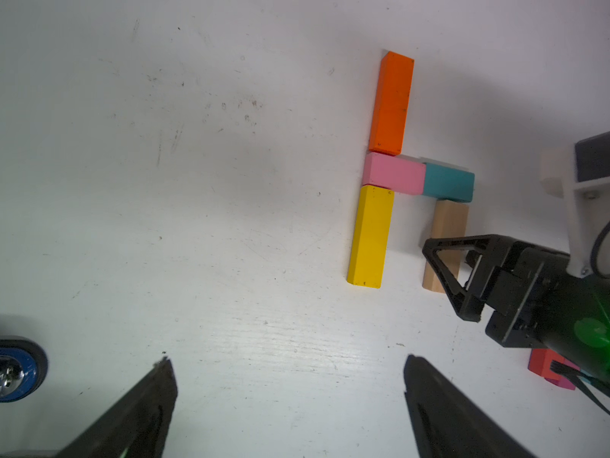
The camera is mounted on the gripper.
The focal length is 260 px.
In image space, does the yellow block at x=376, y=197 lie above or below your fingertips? Above.
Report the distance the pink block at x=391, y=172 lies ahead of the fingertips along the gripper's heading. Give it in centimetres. 17.6 cm.
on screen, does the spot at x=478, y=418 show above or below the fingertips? Below.
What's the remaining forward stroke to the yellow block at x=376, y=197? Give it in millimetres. 163 mm.
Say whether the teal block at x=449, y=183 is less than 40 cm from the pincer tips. Yes.
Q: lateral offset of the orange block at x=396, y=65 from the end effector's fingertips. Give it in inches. Right by 3.8 in.
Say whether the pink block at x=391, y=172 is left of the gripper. No.
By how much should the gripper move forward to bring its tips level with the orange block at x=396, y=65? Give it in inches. 8.6 in.
